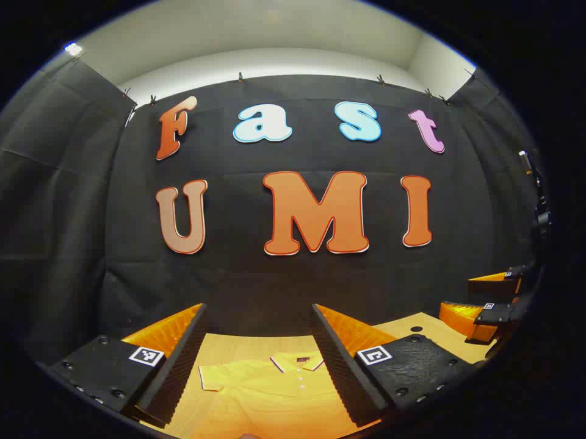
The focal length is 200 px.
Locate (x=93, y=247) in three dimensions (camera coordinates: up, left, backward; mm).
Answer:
(-139, 864, -510)

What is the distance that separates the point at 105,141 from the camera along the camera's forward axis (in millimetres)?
620

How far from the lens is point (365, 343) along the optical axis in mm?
85

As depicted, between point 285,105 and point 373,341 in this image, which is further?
point 285,105

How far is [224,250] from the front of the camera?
68.0cm

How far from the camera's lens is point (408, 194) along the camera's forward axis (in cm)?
70.7

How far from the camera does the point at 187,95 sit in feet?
2.687

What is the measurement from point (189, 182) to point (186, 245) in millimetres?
305

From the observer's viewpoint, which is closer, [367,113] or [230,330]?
[230,330]

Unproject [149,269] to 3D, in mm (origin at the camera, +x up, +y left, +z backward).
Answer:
(-255, 619, -658)

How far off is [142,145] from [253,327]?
118.1 cm

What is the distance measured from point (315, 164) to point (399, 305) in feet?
2.490

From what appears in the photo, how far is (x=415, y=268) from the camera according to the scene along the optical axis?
691mm

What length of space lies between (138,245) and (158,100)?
3.486ft

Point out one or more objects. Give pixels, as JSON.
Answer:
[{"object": "wooden table", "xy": [417, 326]}, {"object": "yellow polo shirt", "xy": [265, 391]}]

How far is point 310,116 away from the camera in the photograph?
0.766 metres

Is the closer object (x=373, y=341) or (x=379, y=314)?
(x=373, y=341)

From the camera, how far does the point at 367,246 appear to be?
688 millimetres
